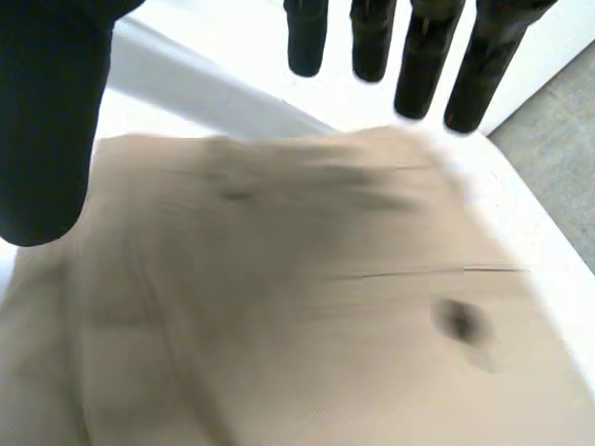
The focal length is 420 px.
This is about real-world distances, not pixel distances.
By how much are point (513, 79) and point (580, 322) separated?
0.50 metres

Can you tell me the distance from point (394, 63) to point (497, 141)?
0.32m

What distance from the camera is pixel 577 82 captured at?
0.77 meters

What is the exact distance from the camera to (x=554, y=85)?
81.0 cm

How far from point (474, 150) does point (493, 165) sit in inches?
2.01

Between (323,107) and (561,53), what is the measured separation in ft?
1.93

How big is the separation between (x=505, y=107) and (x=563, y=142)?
0.14m

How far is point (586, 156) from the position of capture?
72.7 cm

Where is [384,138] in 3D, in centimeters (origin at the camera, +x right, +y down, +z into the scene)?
(10.3, -10.1, 49.3)

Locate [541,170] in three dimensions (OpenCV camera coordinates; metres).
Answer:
(0.464, -0.099, 0.787)

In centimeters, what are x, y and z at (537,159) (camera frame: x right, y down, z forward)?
(46.3, -12.3, 79.9)

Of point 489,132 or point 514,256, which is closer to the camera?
point 514,256

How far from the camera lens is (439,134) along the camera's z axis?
650 millimetres

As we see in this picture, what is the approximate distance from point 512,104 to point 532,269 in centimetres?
47.5

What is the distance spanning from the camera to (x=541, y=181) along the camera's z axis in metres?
0.78

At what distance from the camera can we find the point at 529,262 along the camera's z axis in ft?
1.68

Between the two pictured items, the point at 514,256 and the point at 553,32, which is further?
the point at 553,32

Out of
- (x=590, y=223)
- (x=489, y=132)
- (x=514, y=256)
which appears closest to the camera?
(x=514, y=256)

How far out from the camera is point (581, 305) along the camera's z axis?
53.1cm

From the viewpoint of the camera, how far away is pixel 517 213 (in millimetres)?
633

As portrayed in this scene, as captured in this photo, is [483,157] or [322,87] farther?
[483,157]

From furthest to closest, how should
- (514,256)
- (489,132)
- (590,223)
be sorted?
(489,132), (590,223), (514,256)

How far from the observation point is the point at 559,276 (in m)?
0.55
